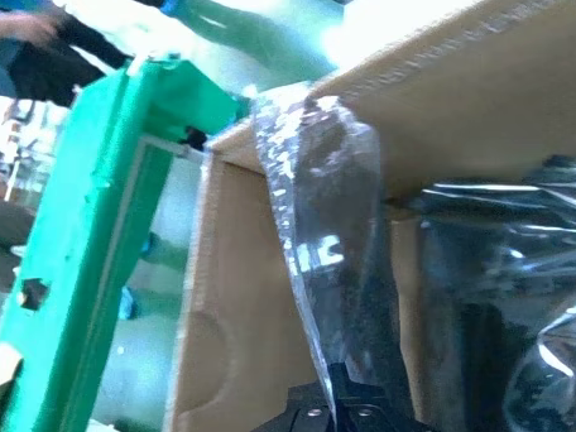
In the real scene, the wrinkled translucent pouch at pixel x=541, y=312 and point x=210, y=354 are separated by 17 centimeters, point to point.
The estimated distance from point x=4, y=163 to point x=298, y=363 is 602 centimeters.
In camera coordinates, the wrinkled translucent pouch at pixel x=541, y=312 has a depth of 25 centimeters.
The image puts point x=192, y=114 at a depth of 110 centimeters.
